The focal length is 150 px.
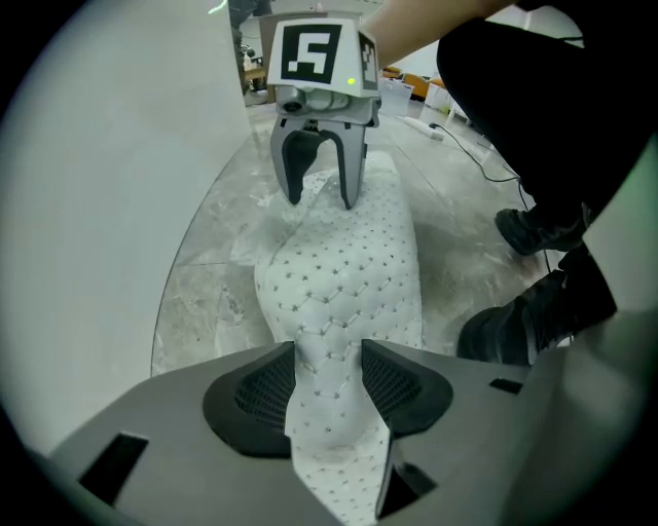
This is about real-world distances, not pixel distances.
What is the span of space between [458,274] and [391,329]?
179mm

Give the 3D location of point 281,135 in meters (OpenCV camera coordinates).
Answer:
(-0.053, -0.150, 0.145)

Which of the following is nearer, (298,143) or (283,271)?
(283,271)

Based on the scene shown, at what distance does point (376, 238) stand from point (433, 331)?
0.135 m

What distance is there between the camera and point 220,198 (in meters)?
0.269

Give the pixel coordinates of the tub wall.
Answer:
(104,204)

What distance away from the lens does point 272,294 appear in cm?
10.8

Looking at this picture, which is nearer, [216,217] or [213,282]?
[213,282]

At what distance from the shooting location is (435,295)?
18.4cm

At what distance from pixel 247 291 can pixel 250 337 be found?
57 millimetres

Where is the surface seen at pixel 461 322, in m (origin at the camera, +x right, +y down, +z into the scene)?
(0.180, 0.078, 0.165)

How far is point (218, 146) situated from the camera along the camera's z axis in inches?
11.53

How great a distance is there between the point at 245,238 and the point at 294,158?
13.5 centimetres

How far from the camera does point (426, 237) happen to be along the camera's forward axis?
23.0cm

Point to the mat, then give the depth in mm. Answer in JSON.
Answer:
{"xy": [350, 276], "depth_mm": 114}

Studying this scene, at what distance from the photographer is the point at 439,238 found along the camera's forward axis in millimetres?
230

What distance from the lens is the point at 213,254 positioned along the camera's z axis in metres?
0.207

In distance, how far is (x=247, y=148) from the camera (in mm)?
390

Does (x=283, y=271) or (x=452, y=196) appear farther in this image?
(x=452, y=196)
